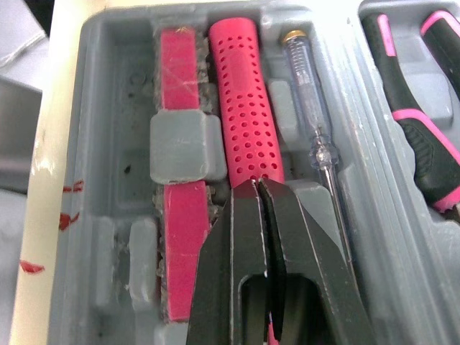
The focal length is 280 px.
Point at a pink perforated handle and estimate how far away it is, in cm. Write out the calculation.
Location: (249, 132)
Edges: (221, 105), (267, 98)
Size in the image = √((267 - 221)² + (105 - 98)²) = 47 px
Physical size ≈ 1.9 cm
Distance from the camera = focal length × physical size / size in the image = 280 × 1.9 / 47 = 11.3 cm
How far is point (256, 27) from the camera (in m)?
0.13
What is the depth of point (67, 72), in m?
0.13
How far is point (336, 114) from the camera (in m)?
0.12
